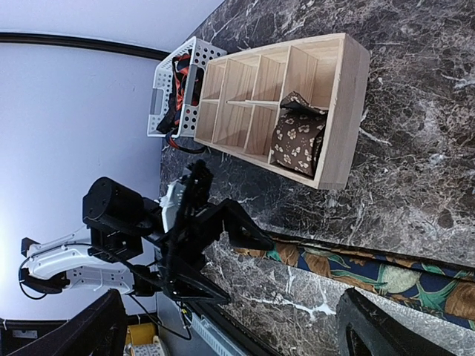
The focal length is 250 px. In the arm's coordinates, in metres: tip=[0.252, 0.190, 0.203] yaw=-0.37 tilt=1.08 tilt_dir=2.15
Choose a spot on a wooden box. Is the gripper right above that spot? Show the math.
Wooden box: pixel (246, 84)
Spot straight below the gripper: (404, 242)
Offset right in the image ≈ -0.239 m
Offset up in the image ≈ 0.244 m
Image right, in the arm's axes = (cos(yaw), sin(yaw)) = (cos(-0.37), sin(-0.37)) = (0.932, -0.362)
Image up, in the arm's axes = (-sin(yaw), cos(yaw)) = (0.362, 0.932)
Move = offset right × image right + offset up × image up = -0.239 × (0.932, -0.362) + 0.244 × (0.362, 0.932) = (-0.134, 0.314) m
Target = tip + move = (0.252, 0.190) + (-0.134, 0.314) = (0.118, 0.504) m
Distance to move = √((-0.134)² + 0.314²) = 0.341 m
Lined up (within 0.02 m)? 0.341 ≥ 0.02, so no
